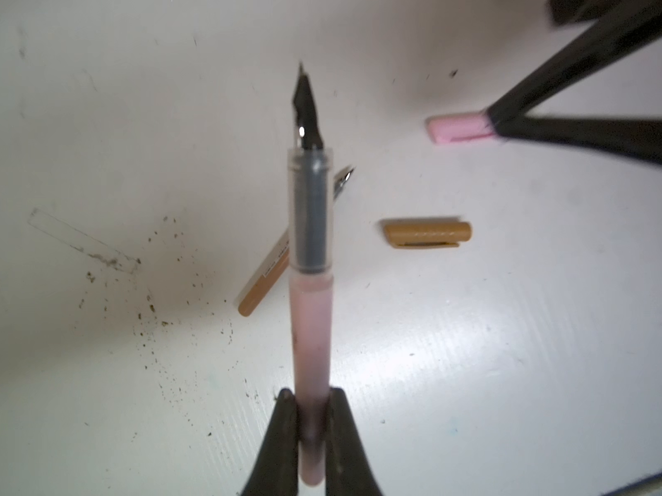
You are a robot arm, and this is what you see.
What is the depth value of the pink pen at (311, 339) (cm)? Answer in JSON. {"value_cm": 8}
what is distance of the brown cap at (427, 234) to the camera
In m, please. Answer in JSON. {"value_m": 0.19}
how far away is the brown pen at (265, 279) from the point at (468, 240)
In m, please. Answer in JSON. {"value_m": 0.15}
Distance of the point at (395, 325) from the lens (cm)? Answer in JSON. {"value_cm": 20}
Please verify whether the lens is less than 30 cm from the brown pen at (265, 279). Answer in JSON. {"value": true}
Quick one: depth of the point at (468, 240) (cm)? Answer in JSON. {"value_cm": 20}
